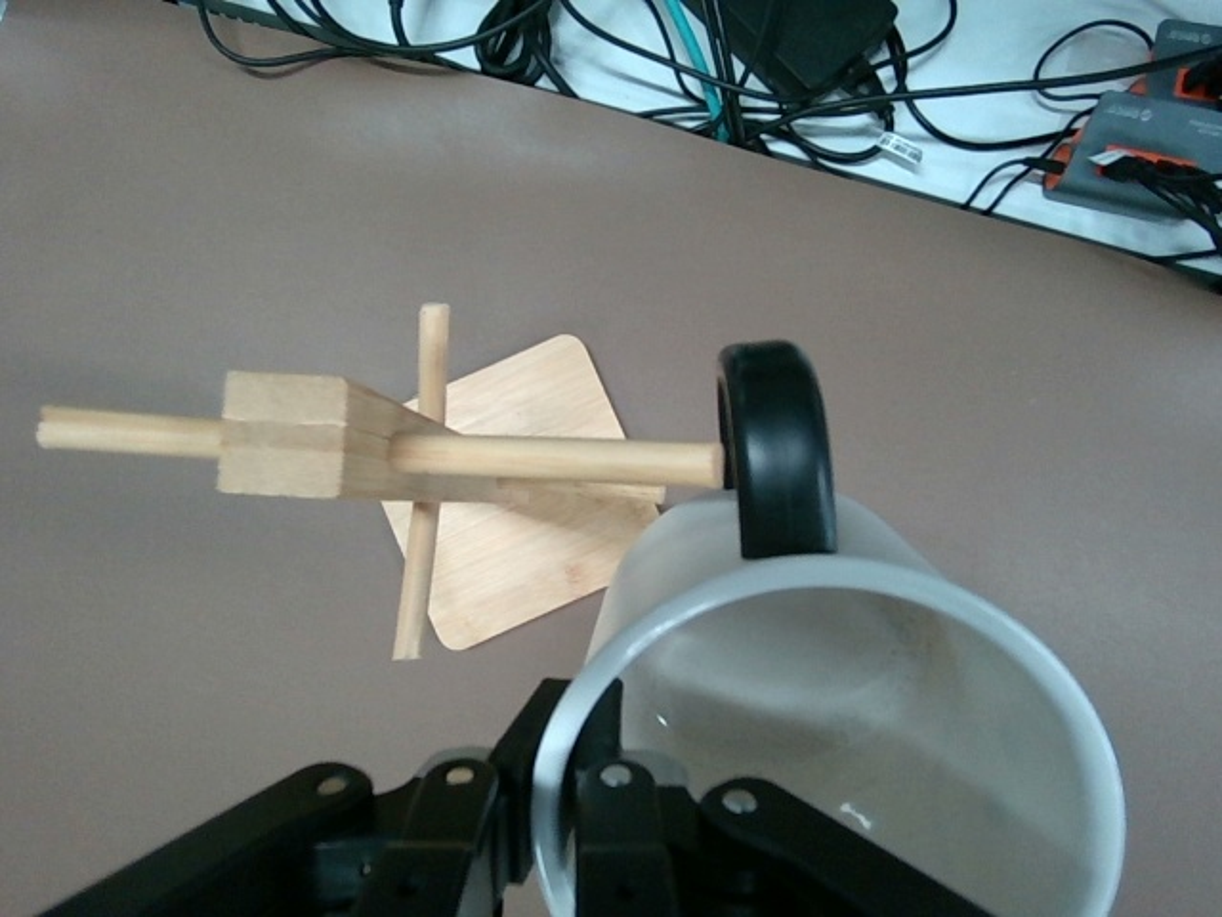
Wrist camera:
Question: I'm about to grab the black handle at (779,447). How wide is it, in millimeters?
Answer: A gripper closing on the black handle at (779,447) needs an opening of about 18 millimeters.

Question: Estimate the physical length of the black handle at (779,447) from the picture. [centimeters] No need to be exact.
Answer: The true length of the black handle at (779,447), not its pixel size, is 4 centimeters.

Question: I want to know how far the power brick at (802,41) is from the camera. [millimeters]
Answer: The power brick at (802,41) appears at a camera distance of 485 millimeters.

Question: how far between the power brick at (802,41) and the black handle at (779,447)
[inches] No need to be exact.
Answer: The black handle at (779,447) lies at a distance from the power brick at (802,41) of about 18 inches.

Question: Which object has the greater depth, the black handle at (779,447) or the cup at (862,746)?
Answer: Between the black handle at (779,447) and the cup at (862,746), the object deeper in the scene is the cup.

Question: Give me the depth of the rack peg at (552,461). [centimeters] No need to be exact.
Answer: From where the picture was taken, the rack peg at (552,461) is about 16 centimeters away.

